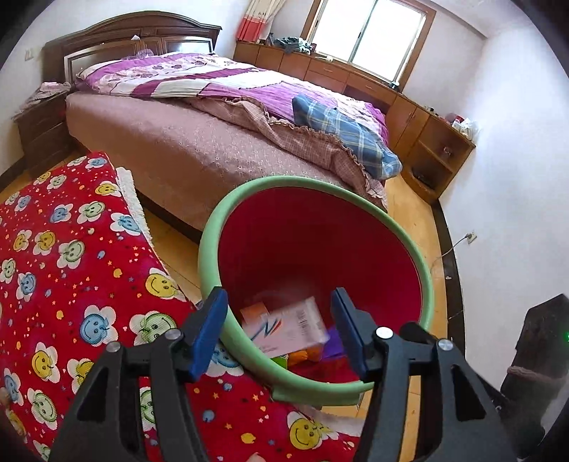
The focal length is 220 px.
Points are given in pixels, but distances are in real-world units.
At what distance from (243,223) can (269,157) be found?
0.36 meters

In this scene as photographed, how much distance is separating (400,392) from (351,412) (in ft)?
2.59

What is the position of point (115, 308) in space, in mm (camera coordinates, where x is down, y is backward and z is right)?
(57, -126, -129)

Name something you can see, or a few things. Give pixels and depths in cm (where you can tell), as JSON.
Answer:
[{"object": "blurred white box", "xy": [292, 327]}, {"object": "orange box", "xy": [254, 311], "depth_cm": 34.6}, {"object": "bed", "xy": [178, 142], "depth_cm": 54.1}, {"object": "red blanket", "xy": [71, 267]}]

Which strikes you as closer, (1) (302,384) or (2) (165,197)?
(1) (302,384)

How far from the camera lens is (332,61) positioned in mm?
2232

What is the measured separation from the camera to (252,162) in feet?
1.70

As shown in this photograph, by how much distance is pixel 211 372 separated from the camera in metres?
0.12

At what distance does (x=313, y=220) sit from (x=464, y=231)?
152.0 centimetres

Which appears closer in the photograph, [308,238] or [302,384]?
[302,384]

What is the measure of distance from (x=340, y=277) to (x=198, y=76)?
1330mm

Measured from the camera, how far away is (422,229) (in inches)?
57.94

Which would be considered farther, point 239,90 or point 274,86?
point 274,86

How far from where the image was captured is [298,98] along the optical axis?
1.743 ft

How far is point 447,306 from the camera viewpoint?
1.01 m

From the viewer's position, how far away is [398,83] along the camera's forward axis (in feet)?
6.71

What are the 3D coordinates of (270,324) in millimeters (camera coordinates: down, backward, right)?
(139, -320, -19)

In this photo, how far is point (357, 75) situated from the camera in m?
2.00
